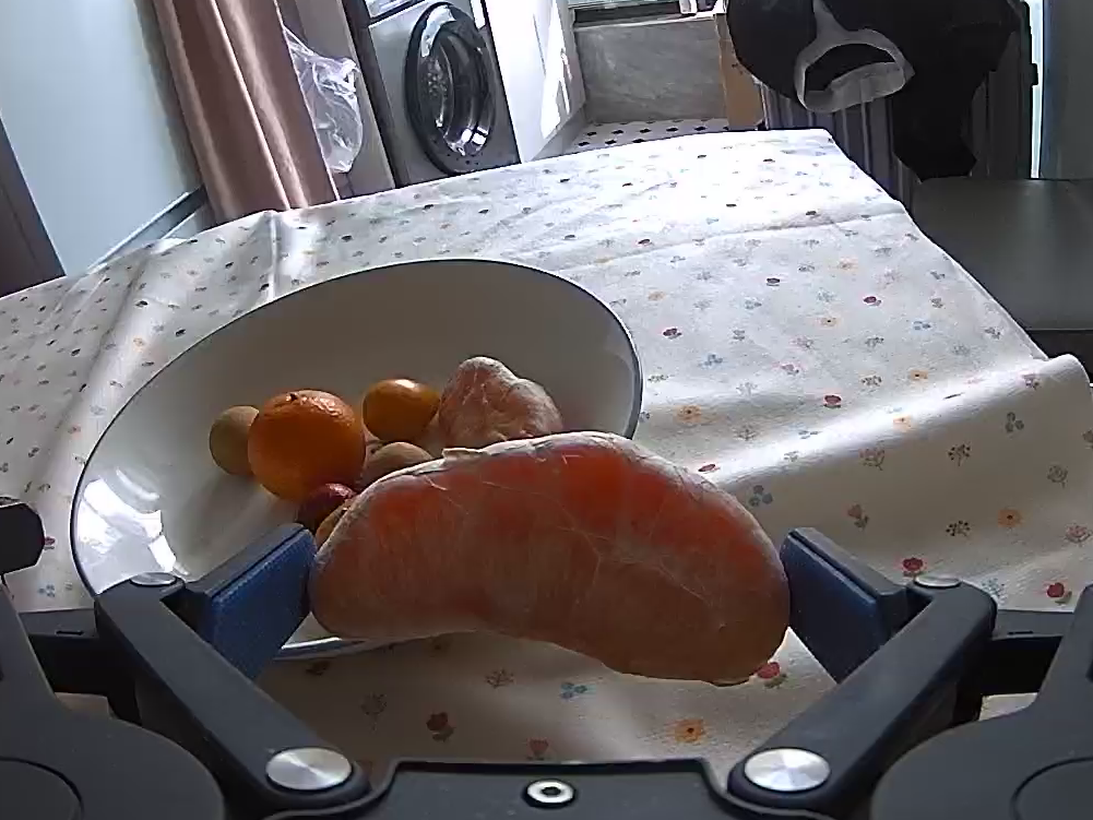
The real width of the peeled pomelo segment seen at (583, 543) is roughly thirty-six millimetres.
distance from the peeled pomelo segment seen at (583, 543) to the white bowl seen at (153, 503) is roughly two hundred sixteen millimetres
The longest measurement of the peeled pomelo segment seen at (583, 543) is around seventy-three millimetres.
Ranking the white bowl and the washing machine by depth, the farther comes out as the washing machine.
